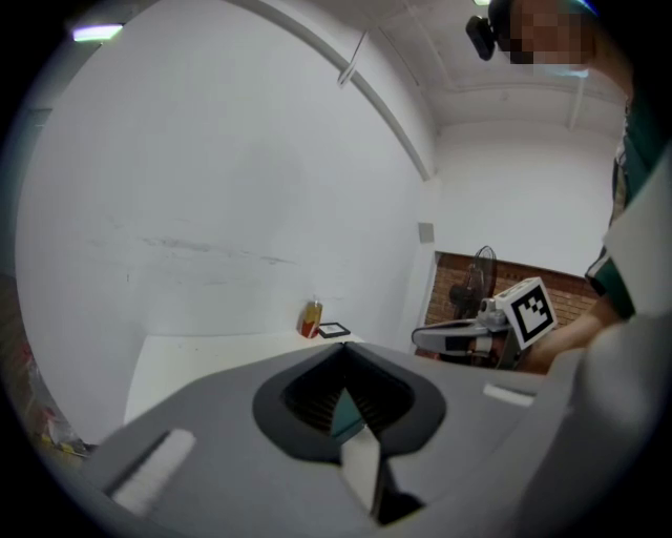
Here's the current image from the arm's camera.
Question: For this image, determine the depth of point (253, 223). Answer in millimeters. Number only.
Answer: 461

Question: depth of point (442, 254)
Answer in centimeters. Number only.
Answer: 151.1

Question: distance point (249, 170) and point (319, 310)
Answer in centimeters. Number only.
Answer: 55.5

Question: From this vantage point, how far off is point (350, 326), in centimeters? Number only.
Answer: 90.7

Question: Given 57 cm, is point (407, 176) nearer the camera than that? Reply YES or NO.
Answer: NO

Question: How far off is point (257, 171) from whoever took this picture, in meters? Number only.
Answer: 0.430

